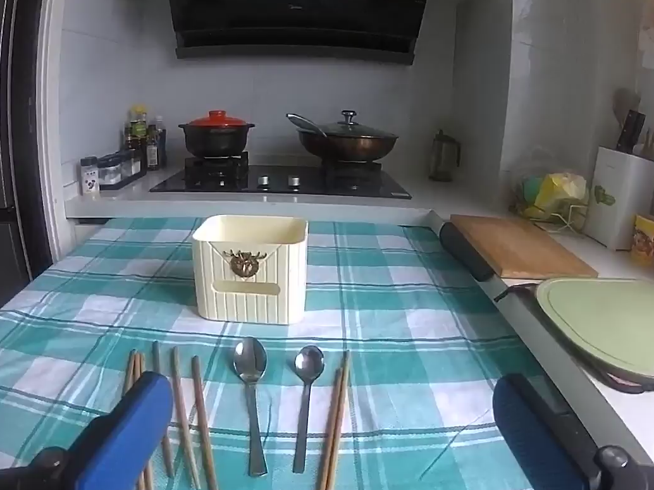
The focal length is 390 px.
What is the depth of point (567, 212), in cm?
87.0
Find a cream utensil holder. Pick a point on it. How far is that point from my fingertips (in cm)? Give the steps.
Where the fingertips would meet: pixel (334, 365), depth ≈ 12.9 cm
Cream utensil holder: pixel (248, 258), depth ≈ 51.9 cm
Ahead = object depth − fingertip depth = 51.9 − 12.9 = 39.0 cm
Right of the fingertips ≈ -11.4 cm
Down from the fingertips ≈ -3.6 cm
Total distance = √(ahead² + right² + down²) = √(39.0² + (-11.4)² + (-3.6)²) = 40.8 cm
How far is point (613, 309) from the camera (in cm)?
48.2
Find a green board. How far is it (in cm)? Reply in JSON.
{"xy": [638, 327], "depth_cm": 43.0}
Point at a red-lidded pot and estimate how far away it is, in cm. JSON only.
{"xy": [216, 133], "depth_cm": 112.3}
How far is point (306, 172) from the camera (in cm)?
135.9
